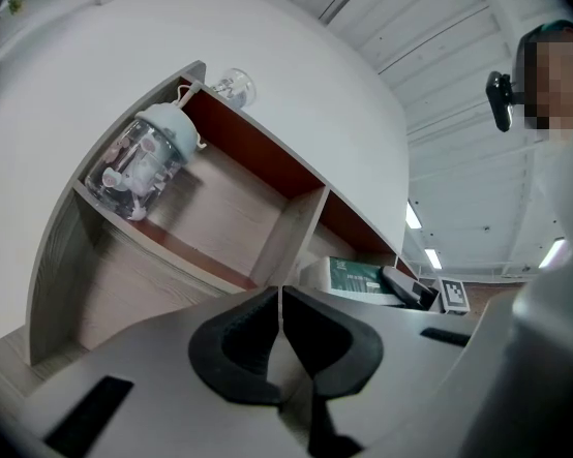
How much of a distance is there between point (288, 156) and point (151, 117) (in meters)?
0.197

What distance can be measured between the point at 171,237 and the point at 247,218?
6.24 inches

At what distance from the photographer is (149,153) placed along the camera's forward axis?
0.410ft

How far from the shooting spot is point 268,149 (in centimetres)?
23.6

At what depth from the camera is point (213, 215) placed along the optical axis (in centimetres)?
29.7

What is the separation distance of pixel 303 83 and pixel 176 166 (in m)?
0.562

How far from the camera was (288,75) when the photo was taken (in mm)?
394

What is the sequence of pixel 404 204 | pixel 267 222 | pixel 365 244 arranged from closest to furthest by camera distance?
pixel 267 222 → pixel 365 244 → pixel 404 204

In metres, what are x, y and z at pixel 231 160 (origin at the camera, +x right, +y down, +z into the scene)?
(-0.123, -0.150, 0.312)

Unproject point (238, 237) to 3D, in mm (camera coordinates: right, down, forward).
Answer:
(-101, 18, 321)

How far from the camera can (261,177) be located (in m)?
0.336

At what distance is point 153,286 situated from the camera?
228 mm

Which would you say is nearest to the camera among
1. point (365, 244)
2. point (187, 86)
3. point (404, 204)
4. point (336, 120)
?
point (187, 86)

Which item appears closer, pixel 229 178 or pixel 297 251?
pixel 297 251

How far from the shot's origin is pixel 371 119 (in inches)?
25.43

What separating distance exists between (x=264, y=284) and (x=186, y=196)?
22.4 cm

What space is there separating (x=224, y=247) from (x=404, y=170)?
1.067m

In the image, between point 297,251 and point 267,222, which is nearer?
point 297,251

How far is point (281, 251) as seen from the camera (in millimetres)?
270

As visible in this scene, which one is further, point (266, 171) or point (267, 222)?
point (267, 222)

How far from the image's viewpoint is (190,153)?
0.579 ft

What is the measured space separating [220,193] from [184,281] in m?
0.189

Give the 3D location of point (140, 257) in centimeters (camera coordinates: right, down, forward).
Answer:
(-26.2, 5.9, 21.6)
